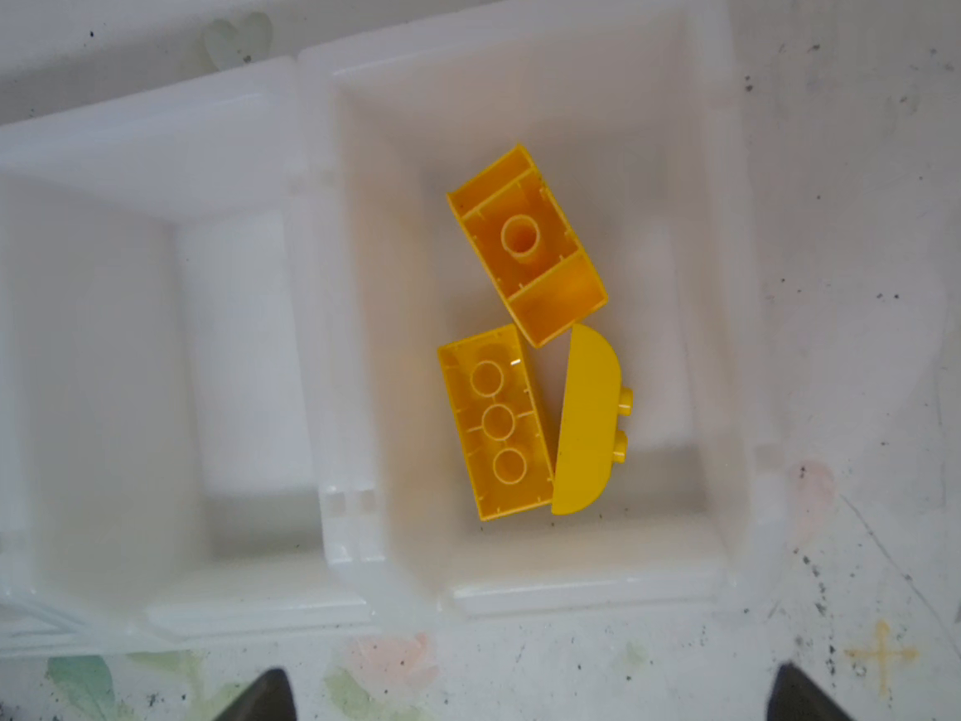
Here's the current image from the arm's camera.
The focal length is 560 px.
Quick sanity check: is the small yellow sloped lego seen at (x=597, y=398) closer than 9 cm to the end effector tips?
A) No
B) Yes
A)
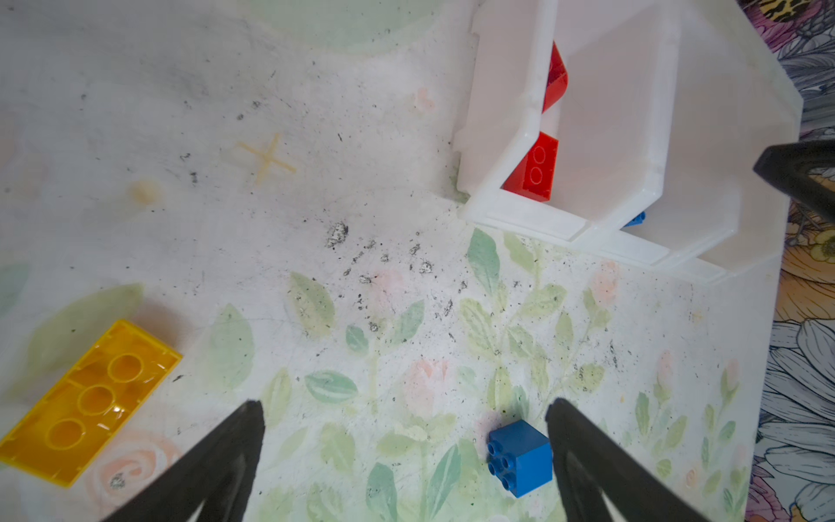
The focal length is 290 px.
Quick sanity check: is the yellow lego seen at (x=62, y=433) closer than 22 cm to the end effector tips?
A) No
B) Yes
B)
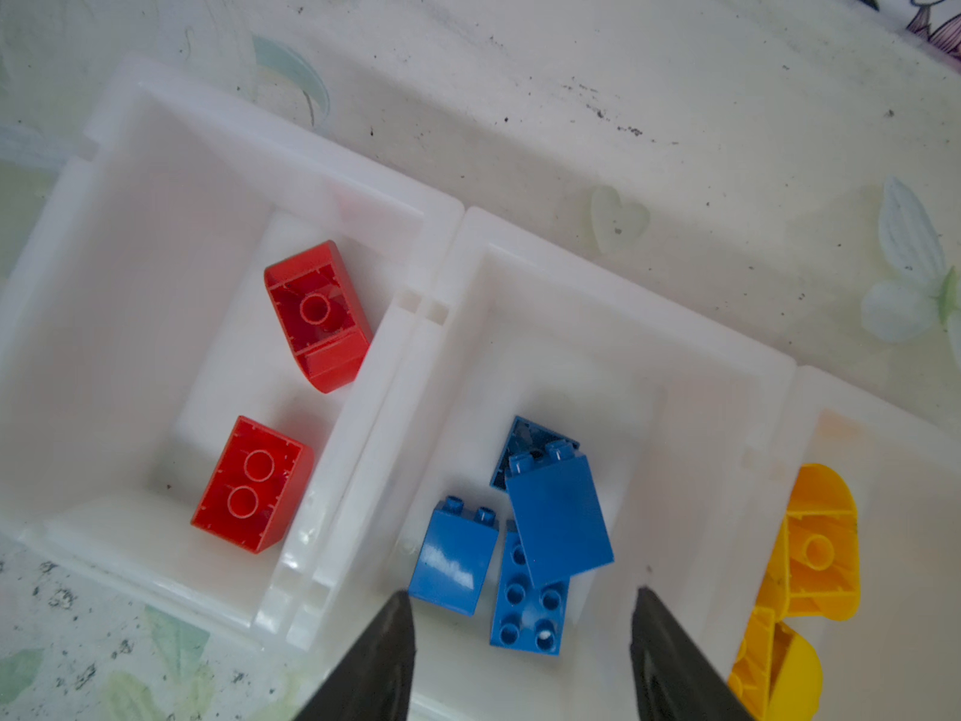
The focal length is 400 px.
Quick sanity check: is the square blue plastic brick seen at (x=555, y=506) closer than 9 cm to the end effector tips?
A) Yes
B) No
A)
